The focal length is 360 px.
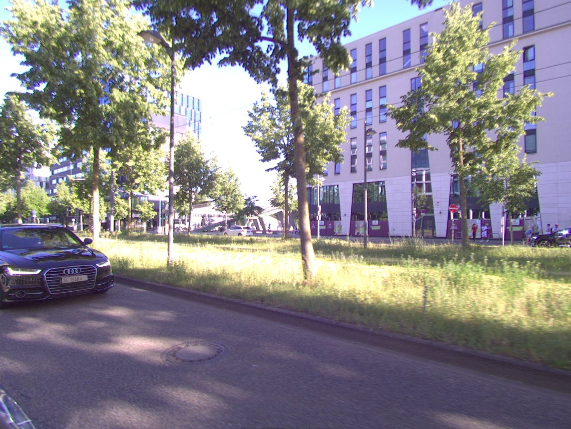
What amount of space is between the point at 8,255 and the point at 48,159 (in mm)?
14006

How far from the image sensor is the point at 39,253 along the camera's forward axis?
7.12m

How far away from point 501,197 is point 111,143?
80.1 ft

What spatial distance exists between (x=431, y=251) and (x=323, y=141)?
876 cm

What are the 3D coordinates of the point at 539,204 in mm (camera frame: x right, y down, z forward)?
(23954, -890, 34158)

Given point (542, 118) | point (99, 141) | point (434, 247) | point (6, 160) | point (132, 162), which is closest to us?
point (99, 141)

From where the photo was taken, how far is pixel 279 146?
69.9 ft

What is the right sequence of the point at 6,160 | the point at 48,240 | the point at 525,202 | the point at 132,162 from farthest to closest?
the point at 132,162, the point at 525,202, the point at 6,160, the point at 48,240

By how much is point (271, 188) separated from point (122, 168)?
580 inches

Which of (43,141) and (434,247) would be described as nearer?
(434,247)

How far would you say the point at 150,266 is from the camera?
9.71 meters

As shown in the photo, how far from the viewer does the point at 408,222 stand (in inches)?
1657

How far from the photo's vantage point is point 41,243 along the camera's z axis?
7.99 meters

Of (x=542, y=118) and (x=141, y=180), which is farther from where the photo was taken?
(x=141, y=180)

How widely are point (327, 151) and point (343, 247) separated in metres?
5.70

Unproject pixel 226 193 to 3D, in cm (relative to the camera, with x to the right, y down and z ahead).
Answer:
(-747, -262, 4489)

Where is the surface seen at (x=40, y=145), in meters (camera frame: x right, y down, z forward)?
(-13.89, -3.81, 19.84)

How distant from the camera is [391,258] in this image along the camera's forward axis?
1408cm

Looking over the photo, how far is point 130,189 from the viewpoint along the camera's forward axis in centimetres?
3509

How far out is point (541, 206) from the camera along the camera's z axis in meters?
33.9

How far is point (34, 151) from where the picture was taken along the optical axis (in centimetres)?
1864

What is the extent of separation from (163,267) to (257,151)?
14.2 metres

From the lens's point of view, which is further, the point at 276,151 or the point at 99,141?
the point at 276,151
